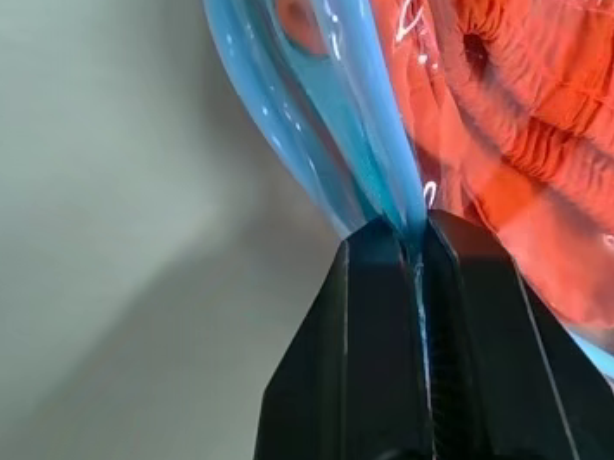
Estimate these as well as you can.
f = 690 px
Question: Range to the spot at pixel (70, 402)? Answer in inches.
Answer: 4.6

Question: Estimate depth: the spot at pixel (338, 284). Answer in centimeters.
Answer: 7.5

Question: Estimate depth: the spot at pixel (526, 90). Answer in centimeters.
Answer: 11.2

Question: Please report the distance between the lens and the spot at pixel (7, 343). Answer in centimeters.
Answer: 11.5

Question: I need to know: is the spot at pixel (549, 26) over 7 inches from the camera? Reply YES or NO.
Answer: NO

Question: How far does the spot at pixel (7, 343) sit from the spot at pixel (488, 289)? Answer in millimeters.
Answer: 81

